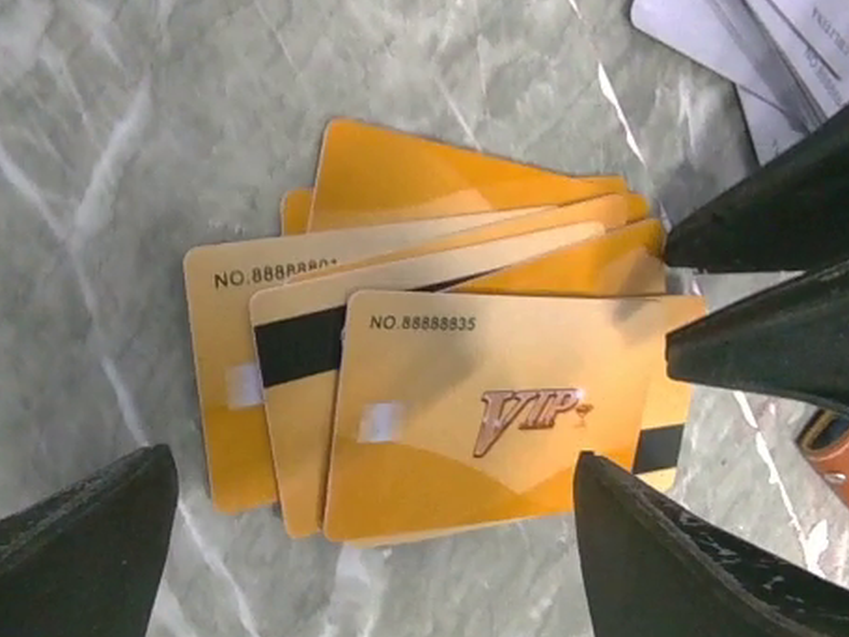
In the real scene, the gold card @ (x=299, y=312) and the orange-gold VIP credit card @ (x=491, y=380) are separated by 1.8 inches, point to point.
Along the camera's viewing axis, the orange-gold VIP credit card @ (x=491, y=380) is 7.0 inches out.
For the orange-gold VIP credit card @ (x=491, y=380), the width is 2.1 inches.
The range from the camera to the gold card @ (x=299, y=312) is 6.2 inches.
